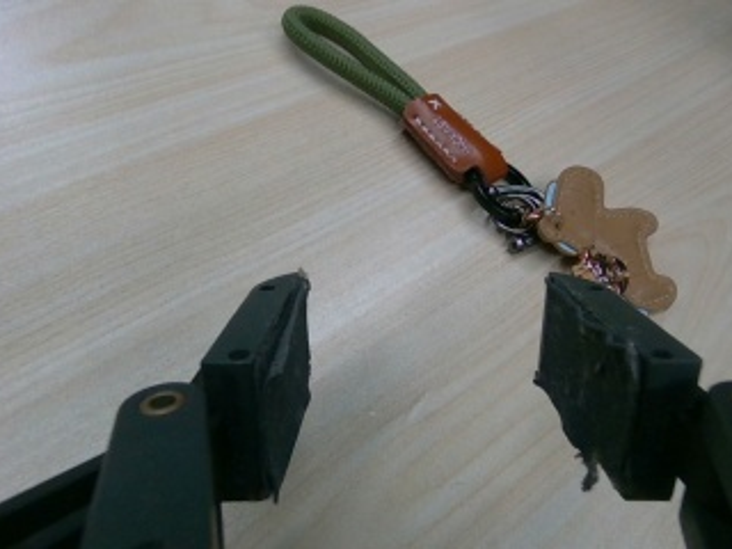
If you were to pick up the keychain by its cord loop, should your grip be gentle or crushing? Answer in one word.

Gentle

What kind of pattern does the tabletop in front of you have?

Light wood grain

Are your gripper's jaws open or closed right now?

Open, with nothing between them

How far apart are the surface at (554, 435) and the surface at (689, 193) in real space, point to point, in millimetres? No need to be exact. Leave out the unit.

121

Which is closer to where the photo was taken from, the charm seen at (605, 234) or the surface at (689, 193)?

charm seen at (605, 234)

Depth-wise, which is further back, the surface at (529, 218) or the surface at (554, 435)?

surface at (529, 218)

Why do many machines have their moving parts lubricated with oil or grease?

Lubrication reduces friction and wear between the moving parts.

